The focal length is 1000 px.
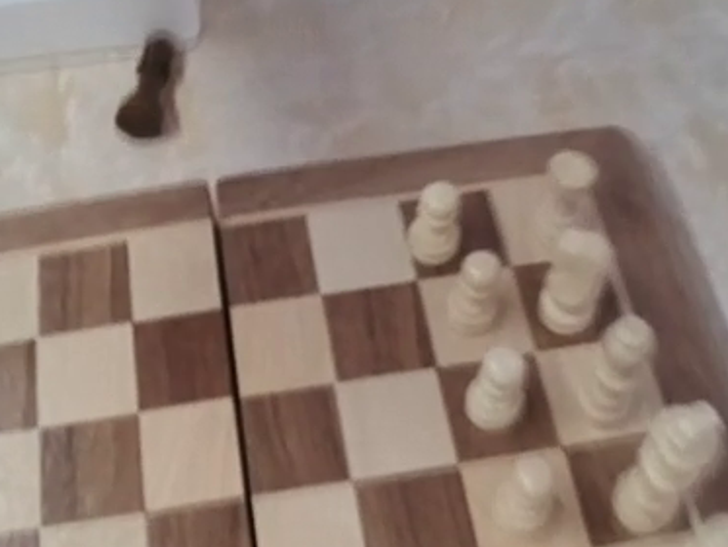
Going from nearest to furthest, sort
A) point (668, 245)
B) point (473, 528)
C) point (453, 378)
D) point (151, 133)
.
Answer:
point (473, 528) → point (453, 378) → point (668, 245) → point (151, 133)

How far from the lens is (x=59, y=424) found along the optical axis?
279 mm

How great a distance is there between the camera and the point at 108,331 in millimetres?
296

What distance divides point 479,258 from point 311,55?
0.155 m

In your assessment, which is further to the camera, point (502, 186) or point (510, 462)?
point (502, 186)

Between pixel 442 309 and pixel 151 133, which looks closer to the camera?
pixel 442 309

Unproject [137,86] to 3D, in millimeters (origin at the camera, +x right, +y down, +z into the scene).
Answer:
(-86, -71, 373)

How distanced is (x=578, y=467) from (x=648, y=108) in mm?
168

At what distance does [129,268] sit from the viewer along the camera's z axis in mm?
309

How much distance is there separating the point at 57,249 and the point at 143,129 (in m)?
0.074

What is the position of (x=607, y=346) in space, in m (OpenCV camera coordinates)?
(0.063, 0.018, 0.252)

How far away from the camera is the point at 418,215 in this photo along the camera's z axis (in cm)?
29.9

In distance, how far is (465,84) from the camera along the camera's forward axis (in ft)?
1.266

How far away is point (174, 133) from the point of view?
0.374m

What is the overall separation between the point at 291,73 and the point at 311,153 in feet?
0.141

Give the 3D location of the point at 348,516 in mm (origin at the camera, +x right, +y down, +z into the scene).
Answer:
(-4, 65, 263)

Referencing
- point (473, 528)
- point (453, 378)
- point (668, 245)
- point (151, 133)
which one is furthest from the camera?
point (151, 133)

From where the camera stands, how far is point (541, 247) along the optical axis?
312 mm

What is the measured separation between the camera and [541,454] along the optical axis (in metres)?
0.273

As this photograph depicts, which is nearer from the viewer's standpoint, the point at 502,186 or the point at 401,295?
the point at 401,295

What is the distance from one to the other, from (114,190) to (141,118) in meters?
0.030

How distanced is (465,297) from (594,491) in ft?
0.216

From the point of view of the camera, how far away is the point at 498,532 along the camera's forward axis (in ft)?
0.853
